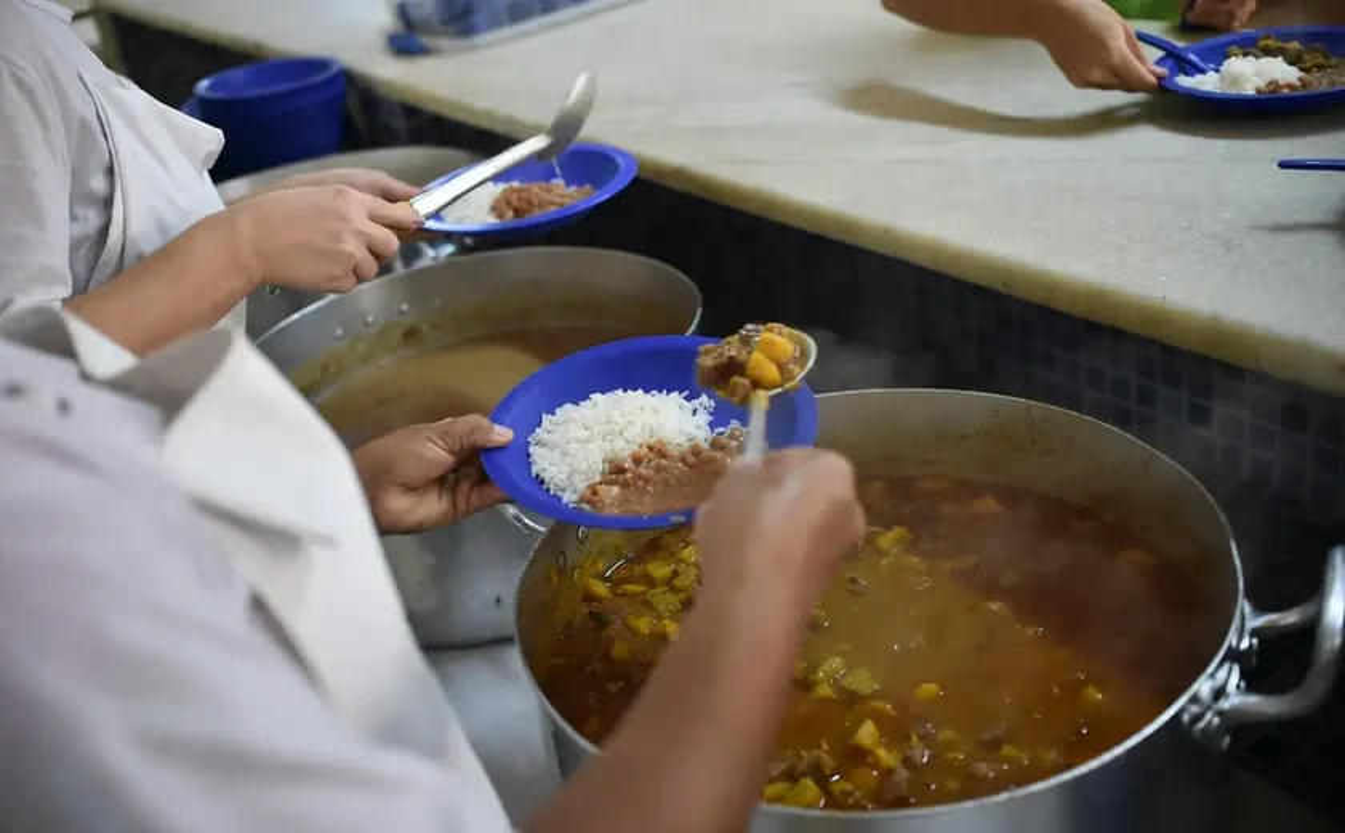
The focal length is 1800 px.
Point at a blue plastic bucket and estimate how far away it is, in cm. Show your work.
Position in the image: (273, 112)
Endpoints: (189, 114), (345, 98)
Span in pixels = sqrt((345 - 189)^2 + (114 - 98)^2) = 157 px
Physical span ≈ 15.4 cm
Distance = focal length * physical span / span in pixels = 1800 * 15.4 / 157 = 176.6 cm
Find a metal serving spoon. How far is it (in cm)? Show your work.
Position in the image: (511, 156)
Endpoints: (268, 293), (594, 98)
Span in pixels = sqrt((594 - 268)^2 + (293 - 98)^2) = 380 px
Physical span ≈ 31.7 cm
Distance = focal length * physical span / span in pixels = 1800 * 31.7 / 380 = 150.2 cm
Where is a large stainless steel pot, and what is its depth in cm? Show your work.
Position in the image: (457, 311)
Endpoints: (412, 625), (524, 250)
Span in pixels = sqrt((524 - 412)^2 + (625 - 250)^2) = 391 px
Physical span ≈ 32.9 cm
Distance = focal length * physical span / span in pixels = 1800 * 32.9 / 391 = 151.5 cm
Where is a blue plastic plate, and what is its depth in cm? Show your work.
Position in the image: (626, 377)
Endpoints: (482, 454), (806, 386)
Span in pixels = sqrt((806 - 482)^2 + (454 - 386)^2) = 331 px
Physical span ≈ 24.1 cm
Distance = focal length * physical span / span in pixels = 1800 * 24.1 / 331 = 131.1 cm
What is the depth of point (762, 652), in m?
0.94
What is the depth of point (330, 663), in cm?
90.8
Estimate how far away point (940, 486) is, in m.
1.28
